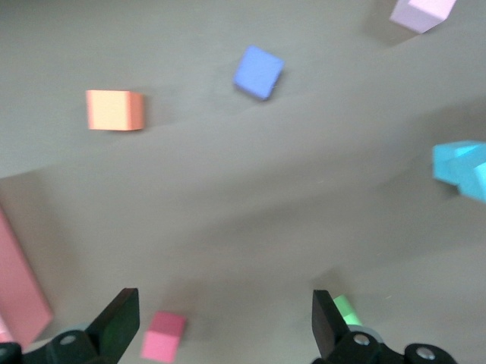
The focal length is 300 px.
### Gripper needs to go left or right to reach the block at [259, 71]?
That's right.

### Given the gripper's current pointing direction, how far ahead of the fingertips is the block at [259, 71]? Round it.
About 29 centimeters.

